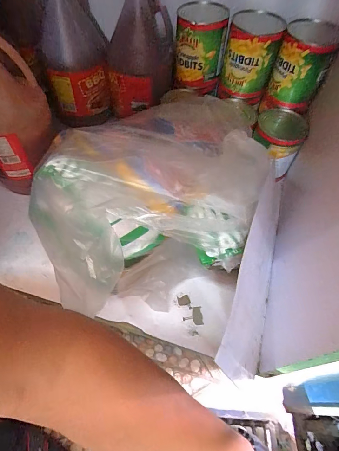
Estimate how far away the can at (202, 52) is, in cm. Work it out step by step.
Opposite edges: (207, 1), (196, 92)
True span ≈ 18.7 cm
Apparent span = √((207 − 196)² + (92 − 1)²) = 92 px
Focal length ≈ 270 px
Distance = focal length × true span / apparent span = 270 × 18.7 / 92 = 54.9 cm
